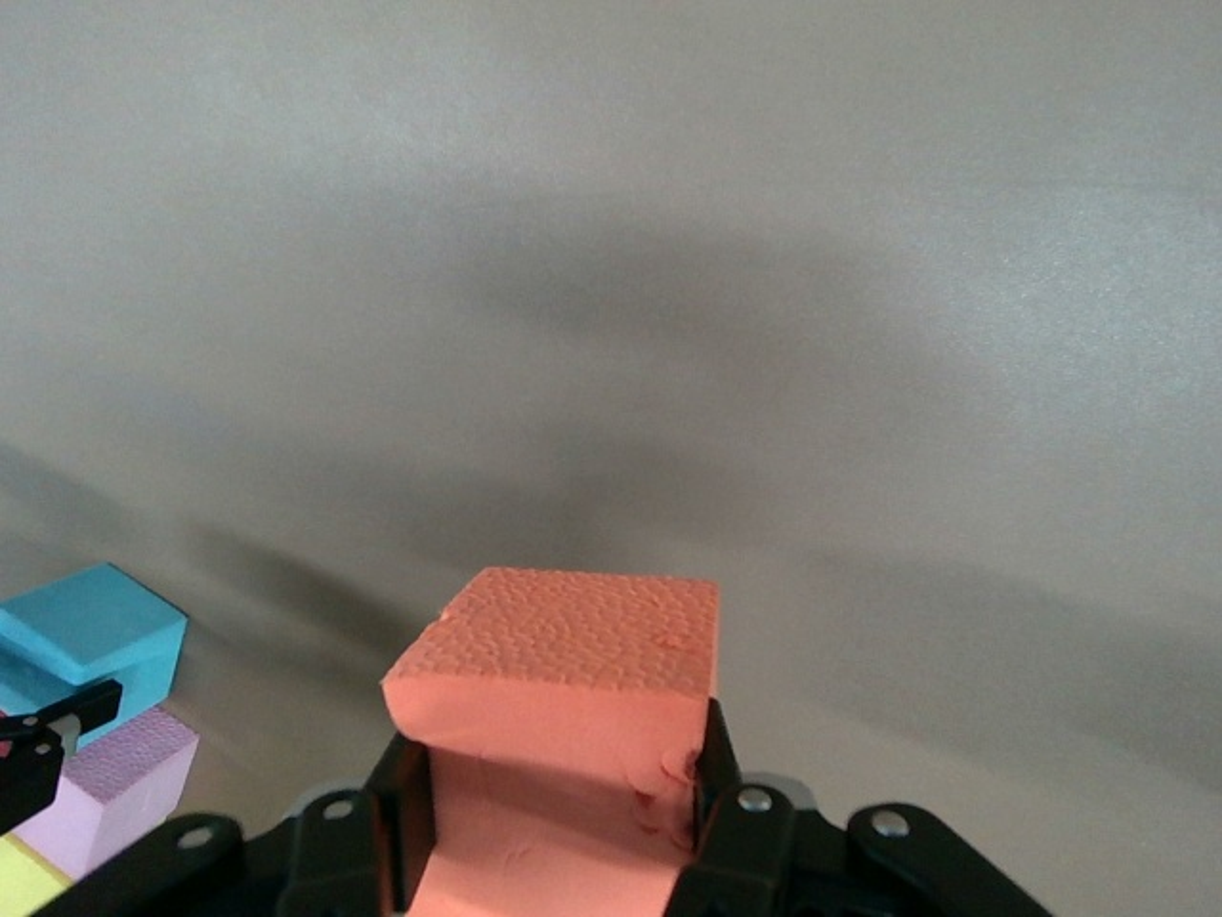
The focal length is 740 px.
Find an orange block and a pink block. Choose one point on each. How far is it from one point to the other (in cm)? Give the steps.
Orange block: at (558, 688), depth ≈ 12.6 cm
Pink block: at (121, 788), depth ≈ 38.7 cm
Difference across the image ≈ 28.5 cm
Depth difference = 38.7 − 12.6 = 26.1 cm
Total distance = √(difference across the image² + depth difference²) = √(28.5² + 26.1²) = 38.6 cm
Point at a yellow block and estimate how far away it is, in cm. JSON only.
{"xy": [31, 879], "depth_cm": 39.9}
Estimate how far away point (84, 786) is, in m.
0.378
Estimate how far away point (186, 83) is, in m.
0.331
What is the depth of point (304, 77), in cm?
31.3
